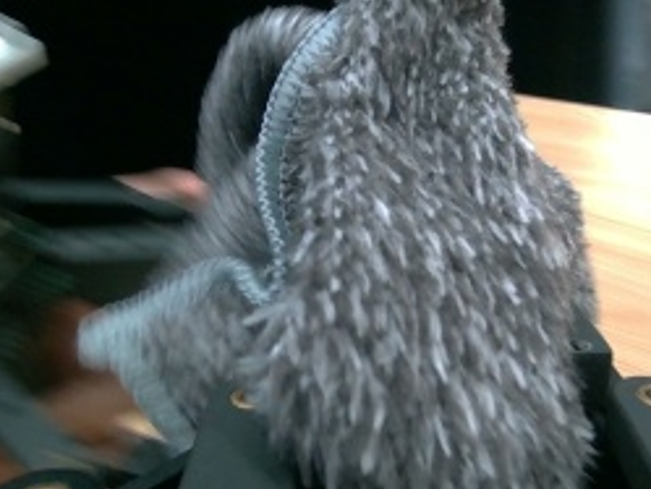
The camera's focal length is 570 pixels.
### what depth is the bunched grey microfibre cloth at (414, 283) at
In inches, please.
2.7

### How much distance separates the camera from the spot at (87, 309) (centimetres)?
17.4

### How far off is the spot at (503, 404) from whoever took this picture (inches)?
2.5

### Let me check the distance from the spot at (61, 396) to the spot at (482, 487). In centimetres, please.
17.6

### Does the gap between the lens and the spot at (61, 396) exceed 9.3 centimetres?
Yes.

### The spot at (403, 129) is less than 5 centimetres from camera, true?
No.

